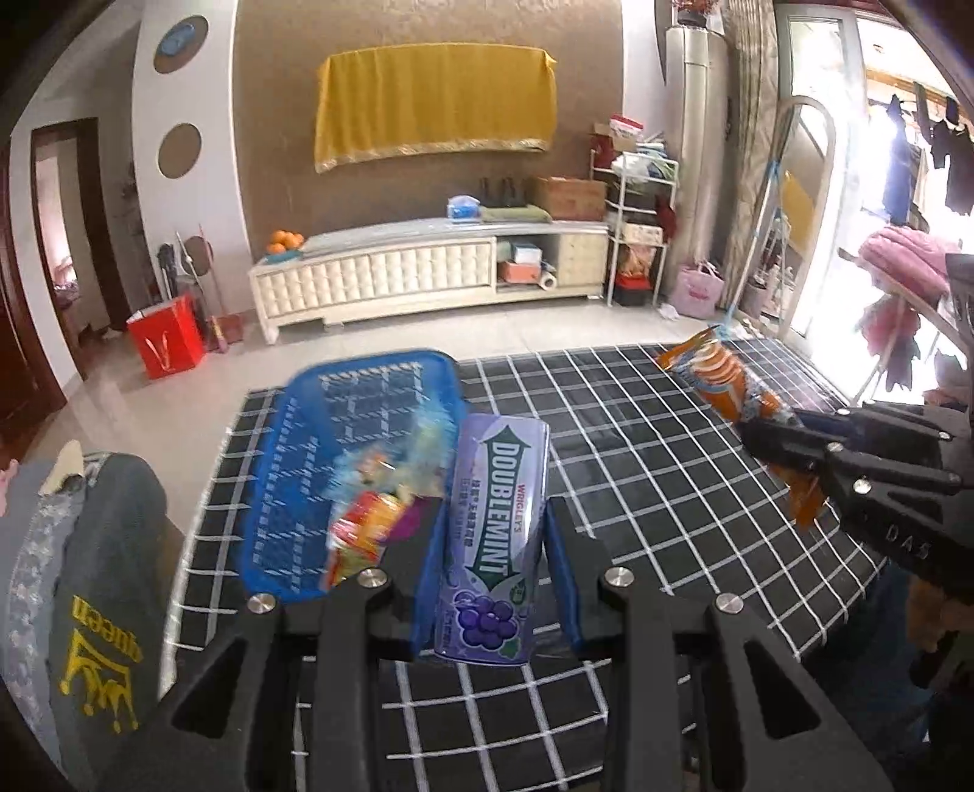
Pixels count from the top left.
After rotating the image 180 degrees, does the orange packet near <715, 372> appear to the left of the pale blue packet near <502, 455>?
yes
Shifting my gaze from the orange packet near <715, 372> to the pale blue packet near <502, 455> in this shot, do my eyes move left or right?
left
